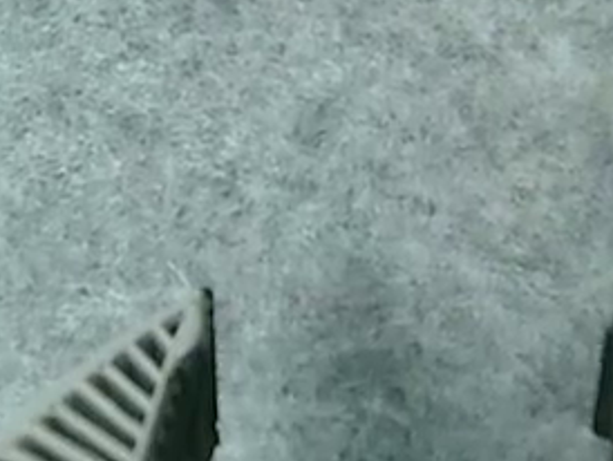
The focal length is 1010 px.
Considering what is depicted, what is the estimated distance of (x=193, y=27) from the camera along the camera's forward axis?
155mm

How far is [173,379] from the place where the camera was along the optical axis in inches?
4.21

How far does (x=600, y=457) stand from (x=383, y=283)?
0.038 m

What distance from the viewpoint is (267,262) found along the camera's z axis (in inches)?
5.89

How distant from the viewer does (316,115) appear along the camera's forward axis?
15.3 centimetres

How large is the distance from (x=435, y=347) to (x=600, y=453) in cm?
2.7

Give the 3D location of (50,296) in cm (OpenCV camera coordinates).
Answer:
(-3.7, 0.9, 14.8)

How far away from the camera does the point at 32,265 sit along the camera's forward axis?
0.149 m

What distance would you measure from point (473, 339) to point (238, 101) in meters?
0.049

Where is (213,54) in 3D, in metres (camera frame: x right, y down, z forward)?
(-0.014, -0.027, 0.155)

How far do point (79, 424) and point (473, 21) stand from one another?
0.294 feet

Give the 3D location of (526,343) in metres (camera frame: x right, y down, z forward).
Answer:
(0.032, 0.016, 0.148)

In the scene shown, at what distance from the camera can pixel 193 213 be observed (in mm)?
151

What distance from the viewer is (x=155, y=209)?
5.92 inches

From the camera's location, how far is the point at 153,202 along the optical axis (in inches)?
5.93

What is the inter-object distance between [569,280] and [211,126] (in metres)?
0.058

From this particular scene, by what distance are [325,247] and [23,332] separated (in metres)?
0.045

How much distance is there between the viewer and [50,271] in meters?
0.149
